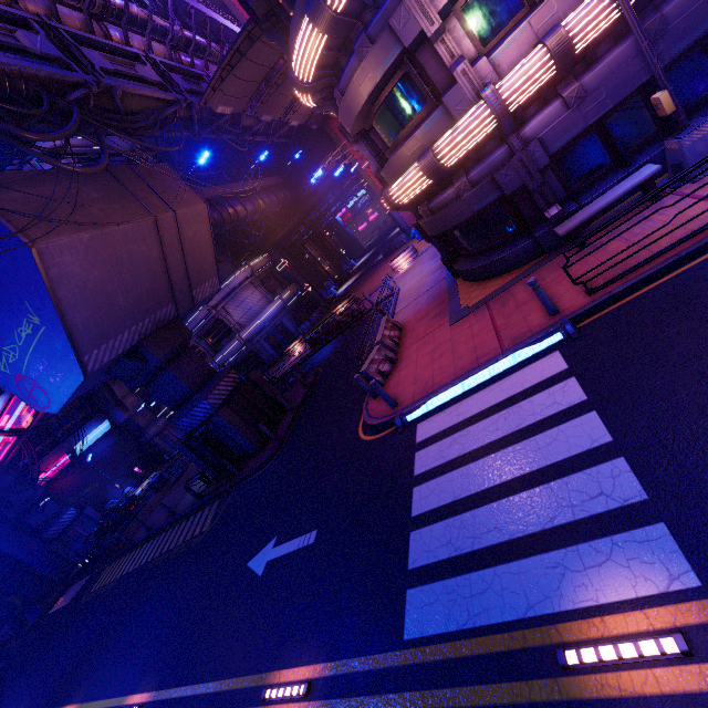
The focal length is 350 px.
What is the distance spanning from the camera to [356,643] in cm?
579

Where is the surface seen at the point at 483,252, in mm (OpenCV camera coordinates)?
(4690, -3652, 12773)

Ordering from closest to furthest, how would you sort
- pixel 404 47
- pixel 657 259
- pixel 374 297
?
pixel 657 259
pixel 404 47
pixel 374 297

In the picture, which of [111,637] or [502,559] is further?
[111,637]

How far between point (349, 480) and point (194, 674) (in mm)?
5514

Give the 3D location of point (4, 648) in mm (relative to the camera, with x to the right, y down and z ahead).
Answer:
(-25835, 21822, 26203)

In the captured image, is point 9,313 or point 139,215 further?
point 139,215

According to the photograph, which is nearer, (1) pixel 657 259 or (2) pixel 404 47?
(1) pixel 657 259

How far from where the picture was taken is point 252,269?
3619cm

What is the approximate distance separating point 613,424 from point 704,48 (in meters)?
10.3

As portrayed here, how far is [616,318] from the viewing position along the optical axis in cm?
713

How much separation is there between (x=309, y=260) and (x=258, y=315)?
1528 centimetres

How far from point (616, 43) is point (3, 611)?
47.1 m

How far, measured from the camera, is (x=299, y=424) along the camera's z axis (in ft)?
54.3

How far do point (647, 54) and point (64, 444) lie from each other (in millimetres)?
48366

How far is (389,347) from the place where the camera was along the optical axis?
45.1 ft

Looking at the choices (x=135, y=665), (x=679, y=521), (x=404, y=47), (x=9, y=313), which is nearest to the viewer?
(x=679, y=521)

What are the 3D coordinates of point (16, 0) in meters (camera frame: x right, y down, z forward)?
(-10.97, -11.47, 11.49)

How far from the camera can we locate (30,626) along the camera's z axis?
24641mm

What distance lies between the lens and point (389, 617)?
570 centimetres

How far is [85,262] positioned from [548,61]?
15.5 meters

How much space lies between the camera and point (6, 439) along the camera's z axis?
18297mm

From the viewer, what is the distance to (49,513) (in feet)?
102
